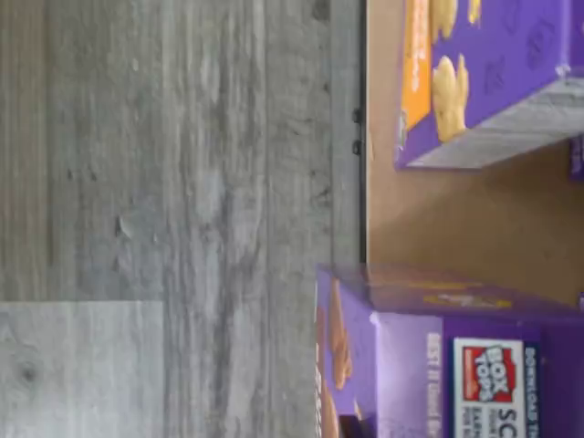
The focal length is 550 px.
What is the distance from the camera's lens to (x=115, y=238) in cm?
39.5

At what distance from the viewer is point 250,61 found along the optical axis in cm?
40.0

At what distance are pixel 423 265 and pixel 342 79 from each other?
0.154 m

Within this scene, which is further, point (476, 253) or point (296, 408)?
point (296, 408)

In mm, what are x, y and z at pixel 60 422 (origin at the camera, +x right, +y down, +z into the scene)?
(-170, 138, 394)

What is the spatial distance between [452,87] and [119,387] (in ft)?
1.015

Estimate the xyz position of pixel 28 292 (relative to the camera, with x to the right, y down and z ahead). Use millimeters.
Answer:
(-192, 45, 393)

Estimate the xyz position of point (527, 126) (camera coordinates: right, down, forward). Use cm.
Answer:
(8.1, -3.6, 19.6)

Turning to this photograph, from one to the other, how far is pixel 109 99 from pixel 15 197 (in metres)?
0.096

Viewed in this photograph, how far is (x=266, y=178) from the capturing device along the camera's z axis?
0.400m

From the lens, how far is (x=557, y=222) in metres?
0.335

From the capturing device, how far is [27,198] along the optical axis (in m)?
0.393

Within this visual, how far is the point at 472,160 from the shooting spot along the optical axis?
0.282 metres

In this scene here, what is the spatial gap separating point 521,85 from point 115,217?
12.19 inches

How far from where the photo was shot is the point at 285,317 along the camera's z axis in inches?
15.75

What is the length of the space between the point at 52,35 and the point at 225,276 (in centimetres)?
21.1

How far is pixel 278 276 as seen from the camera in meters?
0.400

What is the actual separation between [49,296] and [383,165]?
0.251 m

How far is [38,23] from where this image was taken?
394mm

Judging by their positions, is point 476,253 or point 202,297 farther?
point 202,297

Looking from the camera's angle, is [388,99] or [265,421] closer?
[388,99]
